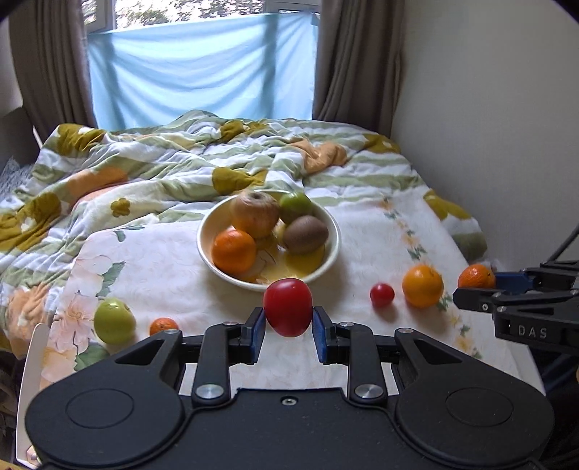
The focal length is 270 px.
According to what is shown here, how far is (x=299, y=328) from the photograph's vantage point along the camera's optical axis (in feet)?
0.466

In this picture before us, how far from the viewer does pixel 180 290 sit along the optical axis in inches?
12.84

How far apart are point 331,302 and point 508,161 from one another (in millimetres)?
798

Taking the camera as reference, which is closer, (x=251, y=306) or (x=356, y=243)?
(x=251, y=306)

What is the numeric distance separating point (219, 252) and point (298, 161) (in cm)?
61.2

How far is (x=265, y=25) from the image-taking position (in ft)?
3.403

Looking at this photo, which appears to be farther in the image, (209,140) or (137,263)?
(209,140)

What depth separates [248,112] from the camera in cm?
139.0

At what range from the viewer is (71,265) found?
1.821ft

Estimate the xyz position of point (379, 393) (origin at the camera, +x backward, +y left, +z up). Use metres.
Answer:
(-0.059, -0.023, -0.036)

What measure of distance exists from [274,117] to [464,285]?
59.91 inches

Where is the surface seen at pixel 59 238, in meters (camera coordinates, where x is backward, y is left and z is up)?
(-0.631, 0.740, 0.045)

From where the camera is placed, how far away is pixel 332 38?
101.2 cm

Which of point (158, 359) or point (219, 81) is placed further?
point (219, 81)

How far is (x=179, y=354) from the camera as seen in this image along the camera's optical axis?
0.090m

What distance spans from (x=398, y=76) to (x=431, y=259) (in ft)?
3.922

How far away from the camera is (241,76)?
1.232m

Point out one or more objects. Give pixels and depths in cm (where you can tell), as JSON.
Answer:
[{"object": "rumpled floral quilt", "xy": [174, 166], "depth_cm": 82.9}, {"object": "green apple", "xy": [114, 320], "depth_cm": 24.4}, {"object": "cream bowl", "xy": [331, 260], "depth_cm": 33.2}, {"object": "small red tomato", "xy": [382, 293], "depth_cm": 31.9}, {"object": "small mandarin", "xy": [163, 325]}, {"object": "wall", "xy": [507, 109]}]
